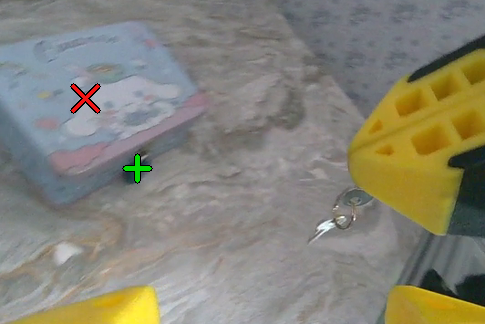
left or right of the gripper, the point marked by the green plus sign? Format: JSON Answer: {"estimate": "left"}
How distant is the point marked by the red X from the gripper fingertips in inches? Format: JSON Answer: {"estimate_in": 11.3}
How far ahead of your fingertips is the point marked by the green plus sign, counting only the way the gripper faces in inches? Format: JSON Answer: {"estimate_in": 9.8}
